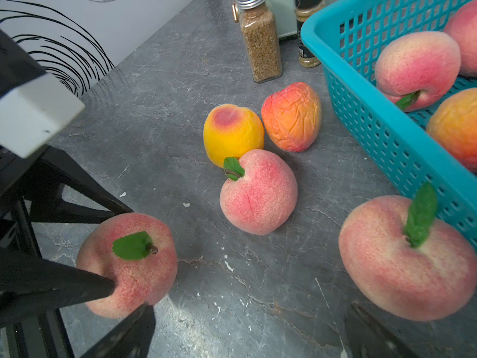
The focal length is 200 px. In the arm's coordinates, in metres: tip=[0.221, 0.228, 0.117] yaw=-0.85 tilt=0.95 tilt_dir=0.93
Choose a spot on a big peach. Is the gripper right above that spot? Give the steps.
Big peach: pixel (420, 282)
Spot straight below the gripper: (283, 287)
Error right in the picture ≈ 0.089 m
Error up in the picture ≈ 0.004 m
Picture right, in the arm's axes = (cos(yaw), sin(yaw)) = (cos(-0.85), sin(-0.85)) = (0.660, -0.751)
Picture up, in the arm's axes = (-sin(yaw), cos(yaw)) = (0.751, 0.660)
Move = error right * picture right + error up * picture up = 0.089 * (0.660, -0.751) + 0.004 * (0.751, 0.660) = (0.062, -0.064) m
Target = tip + move = (0.221, 0.228) + (0.062, -0.064) = (0.283, 0.164) m
Distance to move = sqrt(0.062^2 + (-0.064)^2) = 0.089 m
Lined up (within 0.02 m)? 0.089 >= 0.02, so no
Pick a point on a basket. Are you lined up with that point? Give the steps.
Basket: pixel (356, 26)
Spot straight below the gripper: (283, 287)
Error right in the picture ≈ 0.103 m
Error up in the picture ≈ 0.236 m
Picture right, in the arm's axes = (cos(yaw), sin(yaw)) = (cos(-0.85), sin(-0.85)) = (0.660, -0.751)
Picture up, in the arm's axes = (-sin(yaw), cos(yaw)) = (0.751, 0.660)
Move = error right * picture right + error up * picture up = 0.103 * (0.660, -0.751) + 0.236 * (0.751, 0.660) = (0.245, 0.078) m
Target = tip + move = (0.221, 0.228) + (0.245, 0.078) = (0.466, 0.306) m
Distance to move = sqrt(0.245^2 + 0.078^2) = 0.257 m
Lined up (within 0.02 m)? 0.257 >= 0.02, so no
